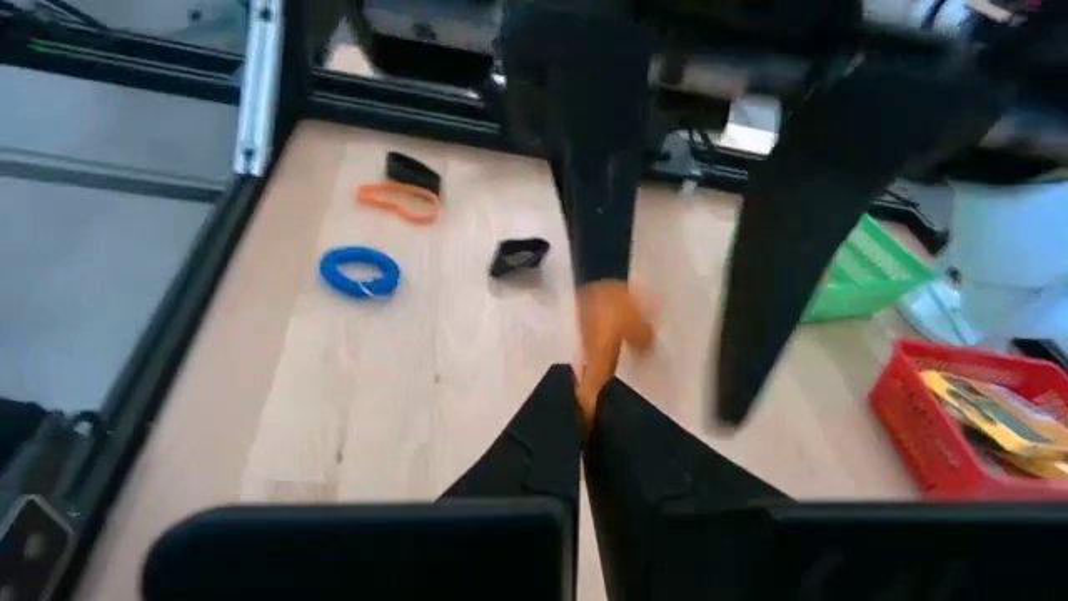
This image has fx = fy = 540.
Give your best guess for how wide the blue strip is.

approx. 2.1in

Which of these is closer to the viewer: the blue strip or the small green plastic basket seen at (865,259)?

the blue strip

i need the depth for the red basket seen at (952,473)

approx. 13.5in

